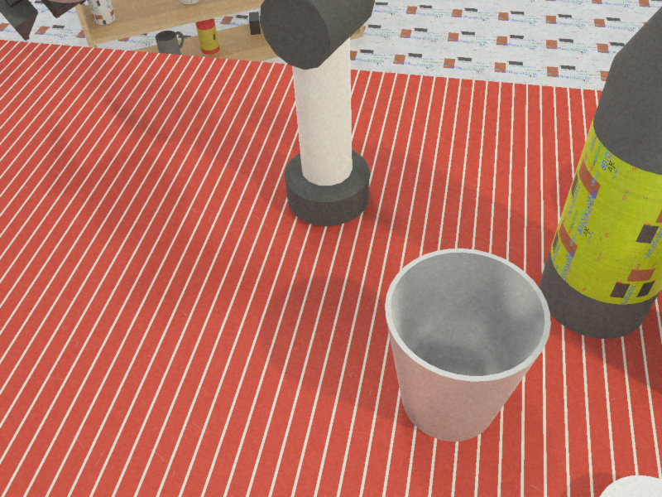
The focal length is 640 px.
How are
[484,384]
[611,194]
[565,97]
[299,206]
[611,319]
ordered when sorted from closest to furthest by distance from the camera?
[484,384] → [611,194] → [611,319] → [299,206] → [565,97]

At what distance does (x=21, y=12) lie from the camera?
0.478m

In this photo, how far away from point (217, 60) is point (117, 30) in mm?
1403

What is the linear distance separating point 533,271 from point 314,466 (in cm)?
22.2

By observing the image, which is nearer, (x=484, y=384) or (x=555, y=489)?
(x=484, y=384)

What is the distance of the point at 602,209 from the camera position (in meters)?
0.372

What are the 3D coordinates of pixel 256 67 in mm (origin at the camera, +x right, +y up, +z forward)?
(-79, 194, 687)

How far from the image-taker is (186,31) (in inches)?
90.28

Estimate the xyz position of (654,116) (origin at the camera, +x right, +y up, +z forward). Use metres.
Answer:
(0.160, 0.065, 0.317)

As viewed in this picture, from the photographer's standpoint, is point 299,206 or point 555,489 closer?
point 555,489

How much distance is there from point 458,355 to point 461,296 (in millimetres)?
55

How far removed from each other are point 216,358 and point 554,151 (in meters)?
0.351

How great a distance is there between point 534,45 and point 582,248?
1.947 m

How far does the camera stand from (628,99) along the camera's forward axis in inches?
12.78

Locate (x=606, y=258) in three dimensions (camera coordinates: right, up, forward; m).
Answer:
(0.168, -0.006, 0.391)

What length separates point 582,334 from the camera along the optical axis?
448mm

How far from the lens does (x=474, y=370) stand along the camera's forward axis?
16.86 inches

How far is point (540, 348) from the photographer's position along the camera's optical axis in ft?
1.084

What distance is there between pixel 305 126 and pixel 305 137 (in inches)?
0.44

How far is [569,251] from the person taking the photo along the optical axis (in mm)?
414

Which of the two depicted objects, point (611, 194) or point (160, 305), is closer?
point (611, 194)

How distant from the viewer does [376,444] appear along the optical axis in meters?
0.401

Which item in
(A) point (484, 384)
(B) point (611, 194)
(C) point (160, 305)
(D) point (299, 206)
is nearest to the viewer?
(A) point (484, 384)
